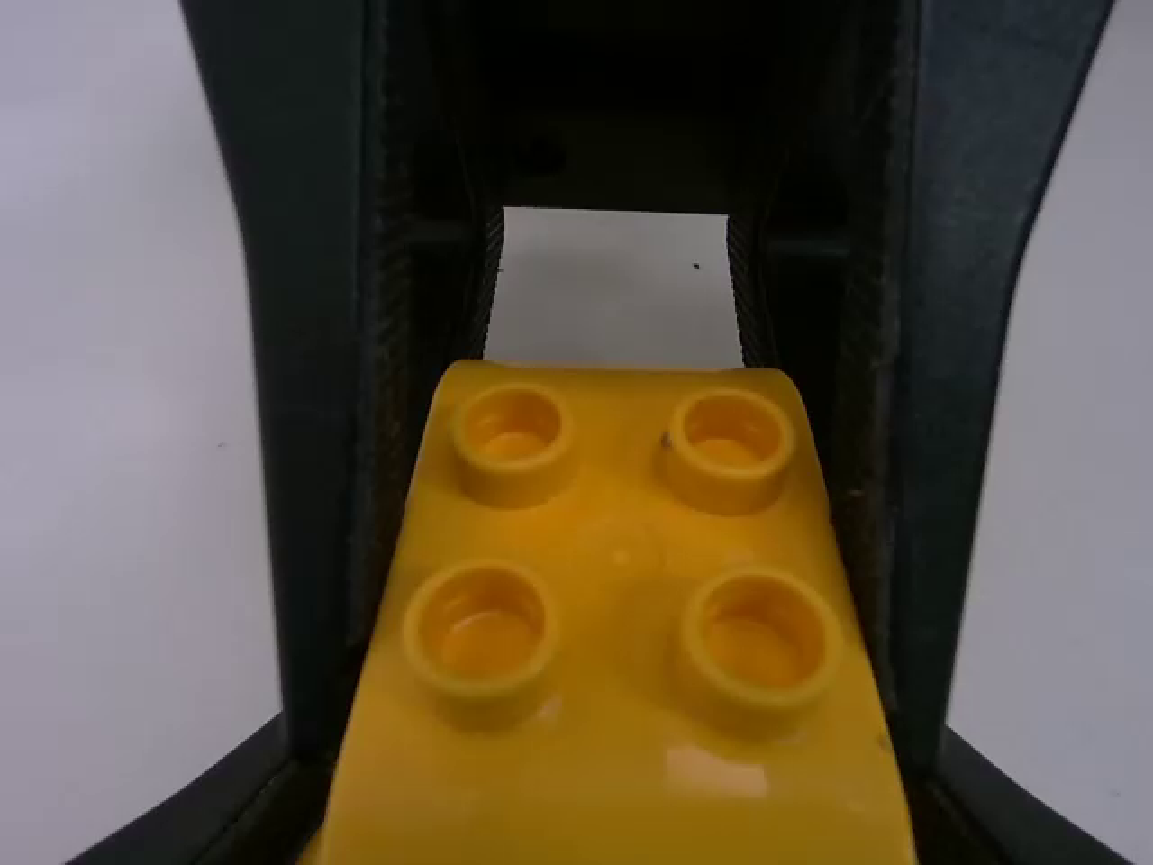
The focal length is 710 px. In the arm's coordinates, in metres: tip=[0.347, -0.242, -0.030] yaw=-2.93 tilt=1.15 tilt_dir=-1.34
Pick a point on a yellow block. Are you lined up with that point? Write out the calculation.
Yellow block: at (622, 543)
Where the gripper would land if lowered vertically: (595, 694)
Gap right in the image ≈ 0.005 m
Gap up in the image ≈ -0.005 m (measured in the arm's xy plane; from this camera angle, the point appears above the landing spot)
Image right, in the arm's axes = (cos(yaw), sin(yaw)) = (cos(-2.93), sin(-2.93)) = (-0.978, -0.210)
Image up, in the arm's axes = (-sin(yaw), cos(yaw)) = (0.210, -0.978)
Move = gap right × image right + gap up × image up = 0.005 × (-0.978, -0.210) + (-0.005) × (0.210, -0.978) = (-0.006, 0.004) m
New position = tip + move = (0.347, -0.242) + (-0.006, 0.004) = (0.341, -0.238) m
Distance to move = √((-0.006)² + 0.004²) = 0.007 m
Lined up (within 0.02 m)? 0.007 < 0.02, so yes
